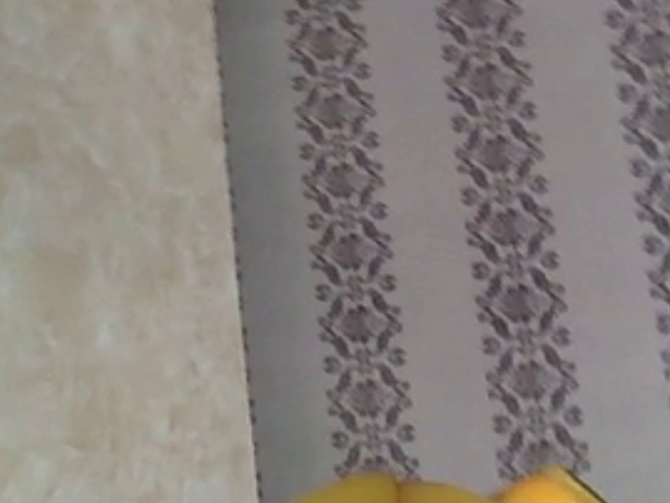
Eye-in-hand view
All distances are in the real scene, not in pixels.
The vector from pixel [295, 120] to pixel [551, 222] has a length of 23.5 centimetres.
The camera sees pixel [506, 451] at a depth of 75.9 centimetres.
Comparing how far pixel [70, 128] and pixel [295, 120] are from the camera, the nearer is pixel [70, 128].
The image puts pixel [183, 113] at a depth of 71.9 centimetres.
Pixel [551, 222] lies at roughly 75.6 centimetres from the camera.
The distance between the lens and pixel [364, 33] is 81.9 centimetres.
